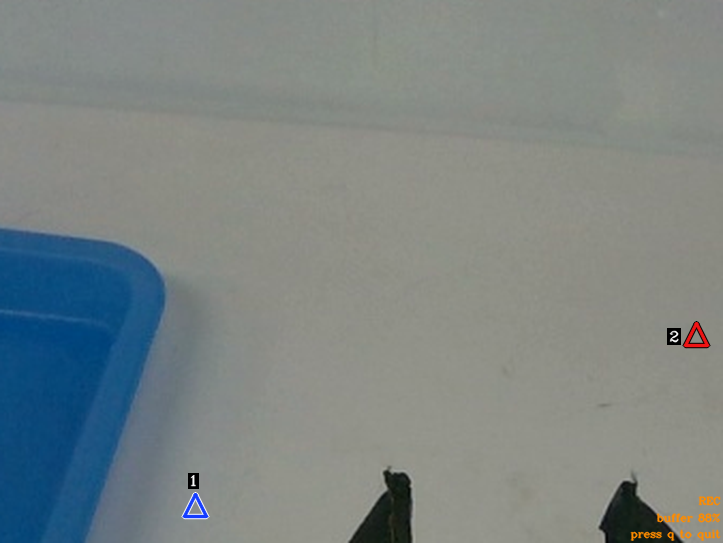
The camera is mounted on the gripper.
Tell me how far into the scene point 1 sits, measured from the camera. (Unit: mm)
322

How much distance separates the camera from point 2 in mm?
407

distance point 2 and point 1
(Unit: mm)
247

